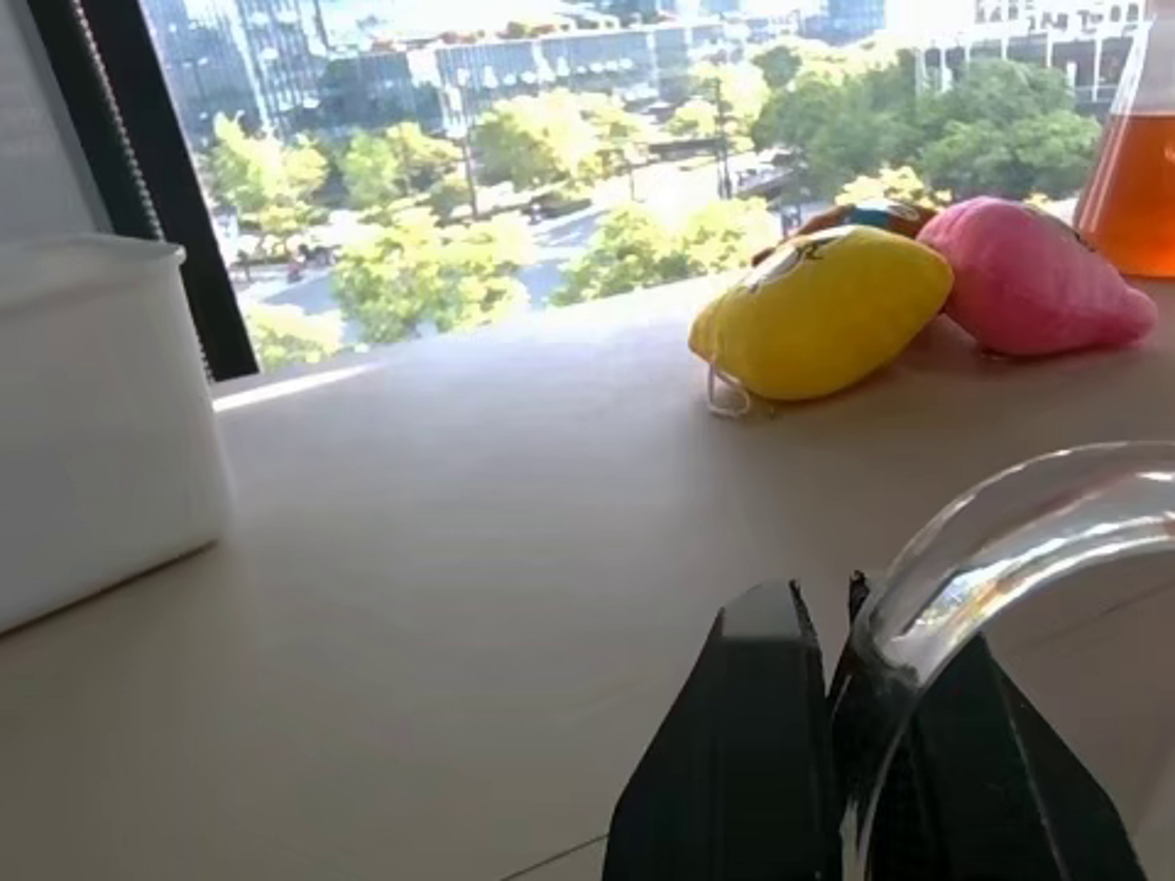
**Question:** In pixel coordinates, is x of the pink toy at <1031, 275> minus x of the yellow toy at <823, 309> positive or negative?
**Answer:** Positive.

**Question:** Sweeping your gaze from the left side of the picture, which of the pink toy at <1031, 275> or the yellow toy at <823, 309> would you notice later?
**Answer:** The pink toy.

